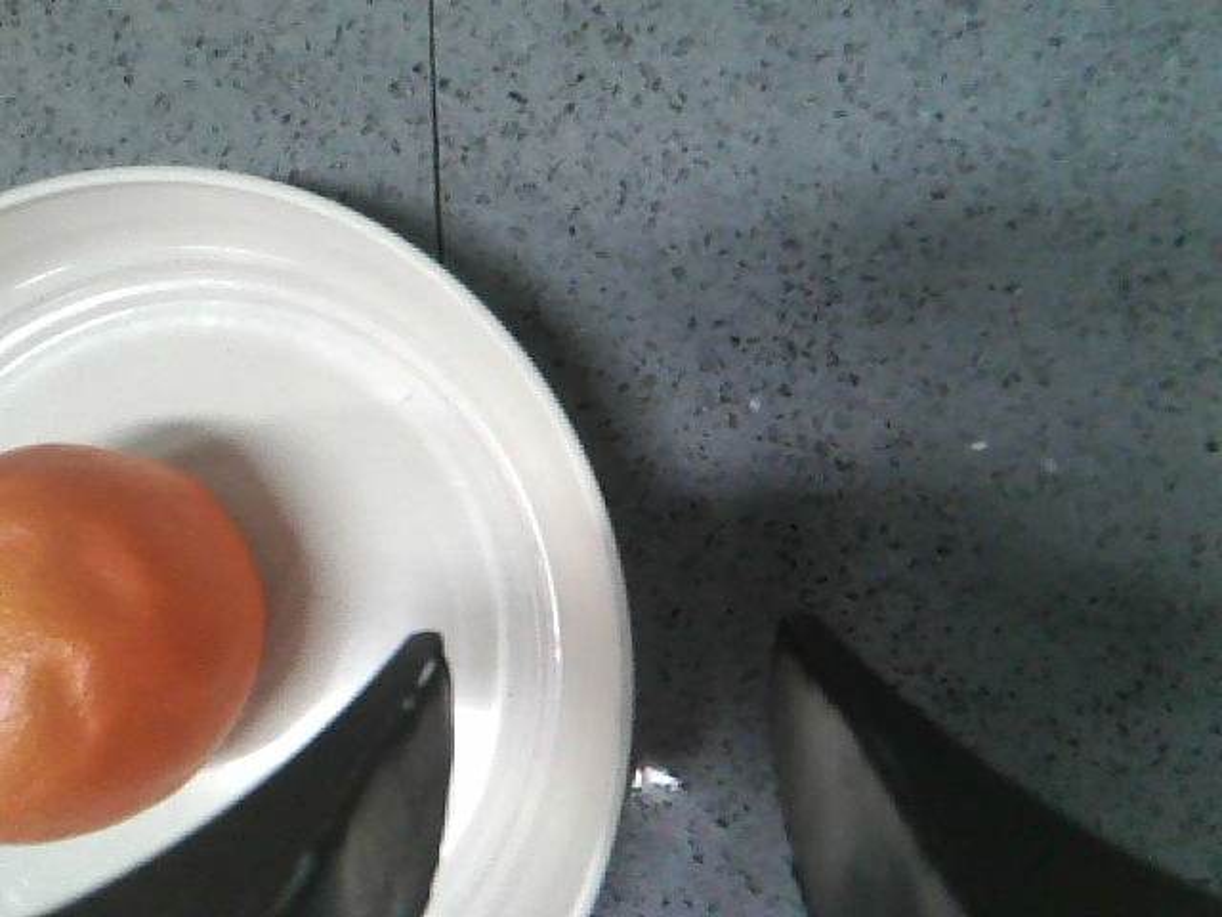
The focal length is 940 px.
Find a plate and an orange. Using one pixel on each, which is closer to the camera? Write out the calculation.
Plate: pixel (226, 325), depth ~ 20.7 cm
Orange: pixel (134, 616), depth ~ 15.5 cm
Compare the depths: 15.5 < 20.7
Closer to the camera: orange
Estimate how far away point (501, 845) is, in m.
0.186
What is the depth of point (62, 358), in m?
0.211
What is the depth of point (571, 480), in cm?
17.4
